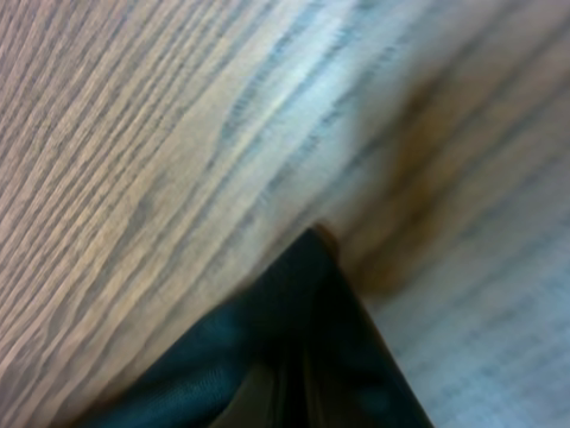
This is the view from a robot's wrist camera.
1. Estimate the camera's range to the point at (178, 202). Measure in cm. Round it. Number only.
11
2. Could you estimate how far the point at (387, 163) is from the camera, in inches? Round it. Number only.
4
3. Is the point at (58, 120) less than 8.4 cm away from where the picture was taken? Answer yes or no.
No.
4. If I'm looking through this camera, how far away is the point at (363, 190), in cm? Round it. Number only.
9
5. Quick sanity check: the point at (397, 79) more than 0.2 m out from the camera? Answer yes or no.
No.
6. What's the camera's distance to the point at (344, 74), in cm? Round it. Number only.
9
